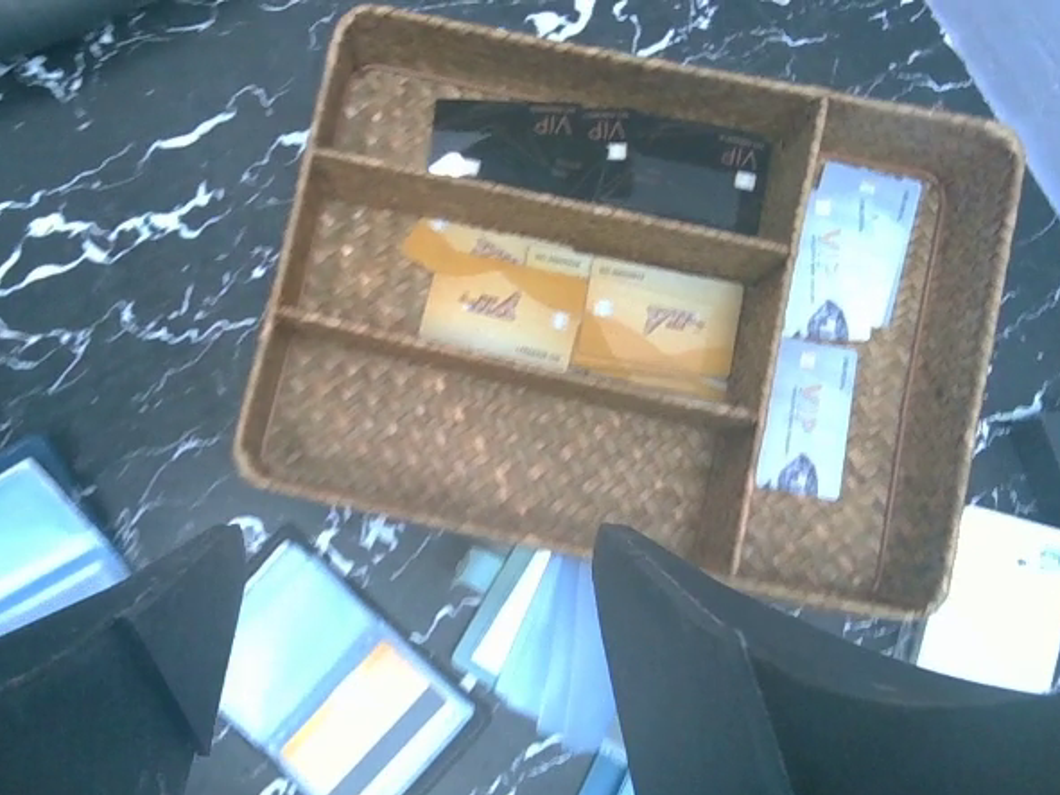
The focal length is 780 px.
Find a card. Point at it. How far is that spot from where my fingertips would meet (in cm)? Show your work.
Where the fingertips would meet: at (418, 538), depth ≈ 14.9 cm
Card: at (804, 447), depth ≈ 43.0 cm
Ahead = object depth - fingertip depth = 43.0 - 14.9 = 28.1 cm
Right of the fingertips ≈ 21.1 cm
Down from the fingertips ≈ -1.4 cm
Straight-line distance = √(ahead² + right² + down²) = √(28.1² + 21.1² + (-1.4)²) = 35.2 cm
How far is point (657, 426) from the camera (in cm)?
43.8
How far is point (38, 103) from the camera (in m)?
0.46
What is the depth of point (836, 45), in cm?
45.4
